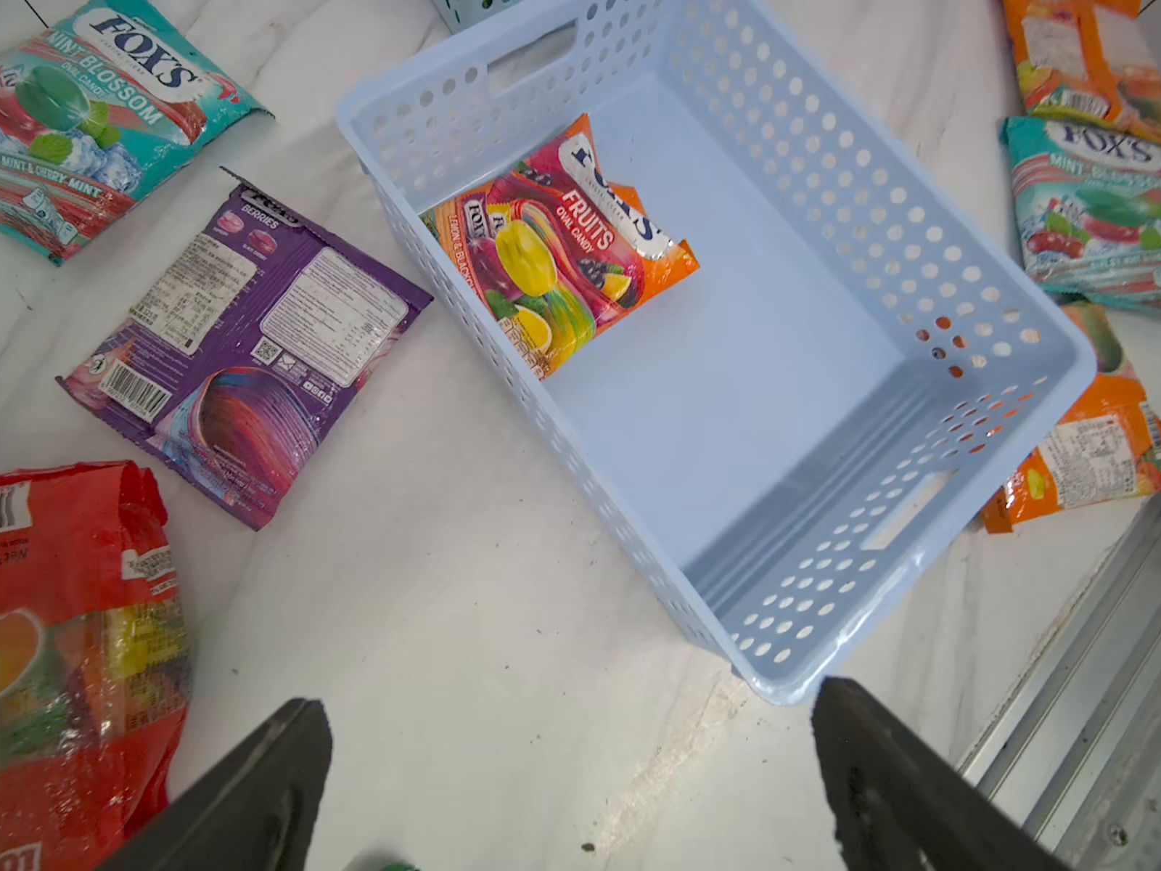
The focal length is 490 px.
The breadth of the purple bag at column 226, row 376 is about 12cm.
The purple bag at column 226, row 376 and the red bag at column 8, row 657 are 14cm apart.
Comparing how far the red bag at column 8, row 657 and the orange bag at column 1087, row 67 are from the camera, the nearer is the red bag.
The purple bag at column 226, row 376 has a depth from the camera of 26cm.
